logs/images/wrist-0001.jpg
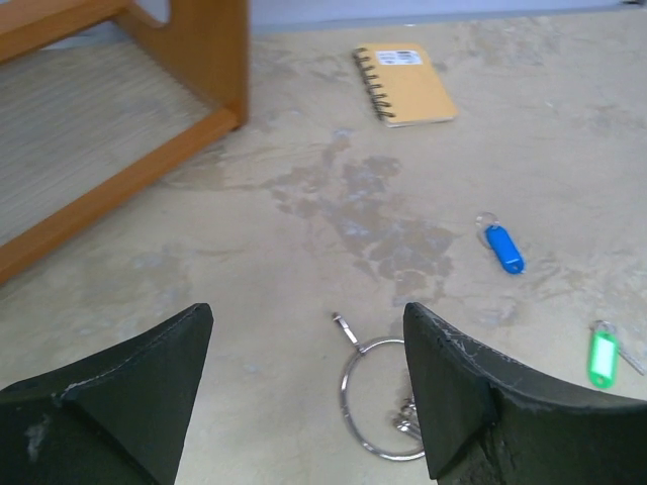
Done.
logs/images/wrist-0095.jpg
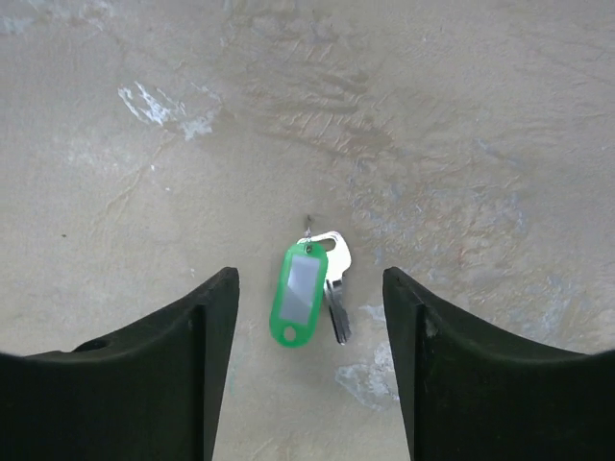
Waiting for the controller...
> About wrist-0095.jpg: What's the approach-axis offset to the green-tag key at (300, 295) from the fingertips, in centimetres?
1.0
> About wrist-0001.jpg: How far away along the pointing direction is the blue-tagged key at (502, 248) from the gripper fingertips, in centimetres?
15.0
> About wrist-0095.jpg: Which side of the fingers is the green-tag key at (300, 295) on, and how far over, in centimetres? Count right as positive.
-0.5
